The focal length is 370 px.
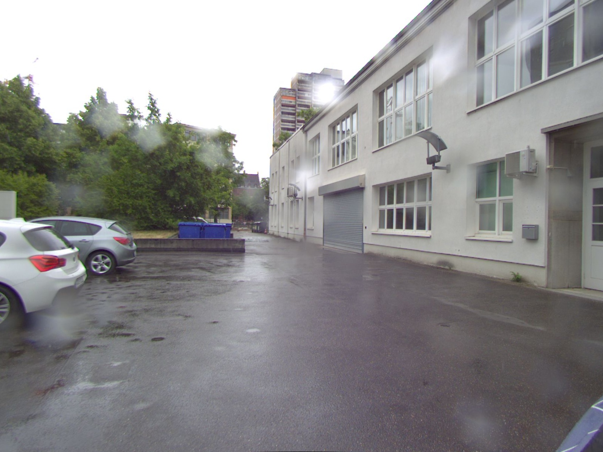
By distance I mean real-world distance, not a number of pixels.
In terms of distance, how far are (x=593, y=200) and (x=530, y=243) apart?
1548 millimetres

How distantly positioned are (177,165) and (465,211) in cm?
1745

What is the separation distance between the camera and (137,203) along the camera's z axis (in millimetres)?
22249

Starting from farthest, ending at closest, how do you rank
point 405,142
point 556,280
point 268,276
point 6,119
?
point 6,119 > point 405,142 > point 268,276 > point 556,280

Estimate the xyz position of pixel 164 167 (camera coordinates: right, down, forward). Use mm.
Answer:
(-8432, -3490, 22993)

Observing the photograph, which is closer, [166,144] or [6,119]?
[166,144]

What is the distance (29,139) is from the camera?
31237 mm

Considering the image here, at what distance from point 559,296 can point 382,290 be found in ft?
33.6

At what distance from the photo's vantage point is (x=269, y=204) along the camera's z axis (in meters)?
41.2

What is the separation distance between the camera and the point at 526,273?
9103 mm

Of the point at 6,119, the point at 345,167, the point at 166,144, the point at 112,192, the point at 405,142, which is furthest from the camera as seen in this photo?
the point at 6,119

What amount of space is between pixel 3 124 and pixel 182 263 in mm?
30195

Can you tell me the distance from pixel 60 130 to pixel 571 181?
49702 mm

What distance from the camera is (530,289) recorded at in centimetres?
822

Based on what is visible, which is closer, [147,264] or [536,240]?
[536,240]

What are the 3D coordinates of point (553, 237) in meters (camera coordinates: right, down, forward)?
(5.70, 0.25, 8.43)

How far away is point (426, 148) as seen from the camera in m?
13.1

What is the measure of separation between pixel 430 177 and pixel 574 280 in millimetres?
6035

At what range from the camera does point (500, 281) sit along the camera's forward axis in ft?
30.4

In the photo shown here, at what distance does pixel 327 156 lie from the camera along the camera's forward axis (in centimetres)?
2372

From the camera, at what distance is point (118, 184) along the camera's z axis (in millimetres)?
22334

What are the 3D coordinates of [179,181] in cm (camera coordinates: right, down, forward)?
(-761, -266, 2340)
